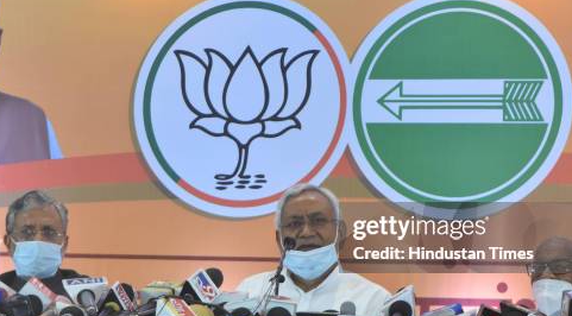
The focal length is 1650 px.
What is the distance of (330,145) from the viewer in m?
8.89

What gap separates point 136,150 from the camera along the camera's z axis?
9.23 metres

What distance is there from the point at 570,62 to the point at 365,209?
1321 mm

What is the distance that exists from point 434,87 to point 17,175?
2.50 meters

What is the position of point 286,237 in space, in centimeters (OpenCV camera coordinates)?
(0, 38, 799)

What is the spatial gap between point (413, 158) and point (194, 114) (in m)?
1.28

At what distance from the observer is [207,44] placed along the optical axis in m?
9.21

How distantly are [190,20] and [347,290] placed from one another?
2.18 meters

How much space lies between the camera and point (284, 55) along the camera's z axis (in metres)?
9.08

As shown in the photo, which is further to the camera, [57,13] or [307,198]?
[57,13]

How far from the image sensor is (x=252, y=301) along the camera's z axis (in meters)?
5.08

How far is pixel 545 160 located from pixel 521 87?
42 cm

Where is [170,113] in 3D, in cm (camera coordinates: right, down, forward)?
(-64, -25, 919)

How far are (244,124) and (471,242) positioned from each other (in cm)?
144

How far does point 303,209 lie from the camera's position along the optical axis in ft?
26.2

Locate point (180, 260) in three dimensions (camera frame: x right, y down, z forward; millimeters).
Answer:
(-581, 565, 9054)

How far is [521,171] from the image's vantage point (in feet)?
28.1

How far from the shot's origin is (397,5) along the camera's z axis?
29.4ft

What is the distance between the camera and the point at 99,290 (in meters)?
5.66
